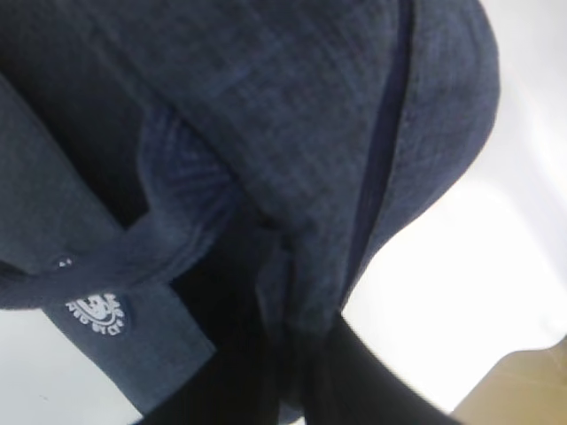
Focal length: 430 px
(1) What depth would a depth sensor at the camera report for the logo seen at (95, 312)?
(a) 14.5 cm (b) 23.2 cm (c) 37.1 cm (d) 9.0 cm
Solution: a
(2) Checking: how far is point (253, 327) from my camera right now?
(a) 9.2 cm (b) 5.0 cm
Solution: a
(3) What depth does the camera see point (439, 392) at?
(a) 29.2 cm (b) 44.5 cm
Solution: a
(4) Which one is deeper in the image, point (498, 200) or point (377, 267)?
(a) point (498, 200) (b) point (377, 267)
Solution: a
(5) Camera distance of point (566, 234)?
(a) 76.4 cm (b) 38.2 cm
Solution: b
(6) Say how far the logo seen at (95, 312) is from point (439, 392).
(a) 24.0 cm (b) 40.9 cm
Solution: a
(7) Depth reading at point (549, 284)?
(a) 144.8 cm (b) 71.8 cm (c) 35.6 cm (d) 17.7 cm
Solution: c
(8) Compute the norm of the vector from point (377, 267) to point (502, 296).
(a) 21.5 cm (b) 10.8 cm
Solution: b
